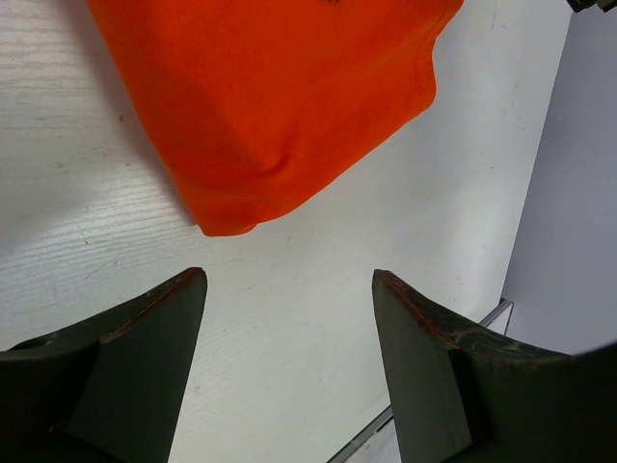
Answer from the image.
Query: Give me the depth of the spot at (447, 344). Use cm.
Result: 7.4 centimetres
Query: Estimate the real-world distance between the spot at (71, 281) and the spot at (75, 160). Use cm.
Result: 5.8 centimetres
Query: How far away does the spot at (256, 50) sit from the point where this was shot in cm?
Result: 16.3 centimetres
